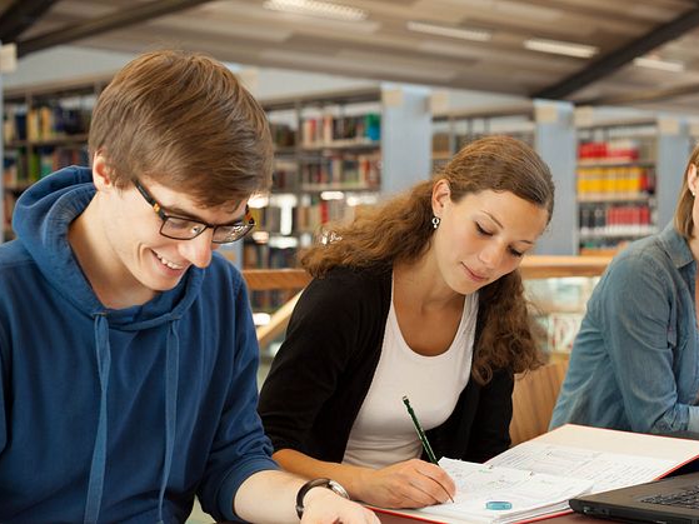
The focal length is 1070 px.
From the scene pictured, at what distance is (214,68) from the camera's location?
48.7 inches

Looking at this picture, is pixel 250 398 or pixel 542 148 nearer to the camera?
pixel 250 398

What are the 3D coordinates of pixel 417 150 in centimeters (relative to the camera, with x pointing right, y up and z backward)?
(57, 95, -907)

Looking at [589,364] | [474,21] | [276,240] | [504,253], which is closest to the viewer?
[504,253]

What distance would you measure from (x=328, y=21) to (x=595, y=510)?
10984mm

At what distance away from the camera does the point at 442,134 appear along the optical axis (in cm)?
1115

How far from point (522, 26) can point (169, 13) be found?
4759 mm

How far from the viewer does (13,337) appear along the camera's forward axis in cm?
123

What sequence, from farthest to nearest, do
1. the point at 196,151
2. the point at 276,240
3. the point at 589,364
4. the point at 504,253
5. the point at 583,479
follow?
the point at 276,240, the point at 589,364, the point at 504,253, the point at 583,479, the point at 196,151

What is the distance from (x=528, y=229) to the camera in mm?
1818

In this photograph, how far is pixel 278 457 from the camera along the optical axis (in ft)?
5.65

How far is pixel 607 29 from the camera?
13.7 metres

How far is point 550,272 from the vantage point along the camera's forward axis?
3798mm

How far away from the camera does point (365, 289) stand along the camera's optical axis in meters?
1.89

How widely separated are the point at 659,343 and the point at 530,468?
0.68 meters

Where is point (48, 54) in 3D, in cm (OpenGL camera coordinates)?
(-313, 216, -1118)

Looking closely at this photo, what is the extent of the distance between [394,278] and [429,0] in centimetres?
1011

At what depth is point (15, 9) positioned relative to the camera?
10.4 meters

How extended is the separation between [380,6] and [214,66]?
10733 mm

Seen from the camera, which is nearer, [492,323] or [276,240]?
[492,323]

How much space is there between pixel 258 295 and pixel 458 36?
715cm

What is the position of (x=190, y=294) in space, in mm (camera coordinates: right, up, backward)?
(-205, -42, -1385)

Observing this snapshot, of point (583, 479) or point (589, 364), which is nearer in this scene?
point (583, 479)
